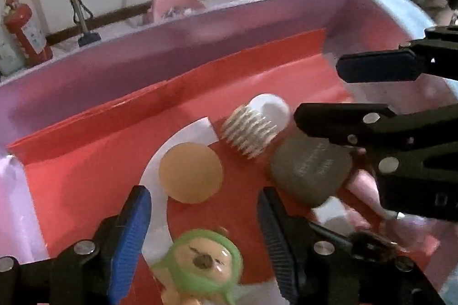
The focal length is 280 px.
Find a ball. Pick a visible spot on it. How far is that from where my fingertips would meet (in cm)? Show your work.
Where the fingertips would meet: pixel (201, 195), depth ≈ 13.1 cm
Ball: pixel (189, 173), depth ≈ 16.3 cm
Forward = object depth − fingertip depth = 16.3 − 13.1 = 3.2 cm
Right of the fingertips ≈ -0.7 cm
Down from the fingertips ≈ -0.5 cm
Straight-line distance = √(forward² + right² + down²) = √(3.2² + (-0.7)² + (-0.5)²) = 3.3 cm
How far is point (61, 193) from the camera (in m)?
0.166
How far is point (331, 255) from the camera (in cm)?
6.9
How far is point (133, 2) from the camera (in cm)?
118.9
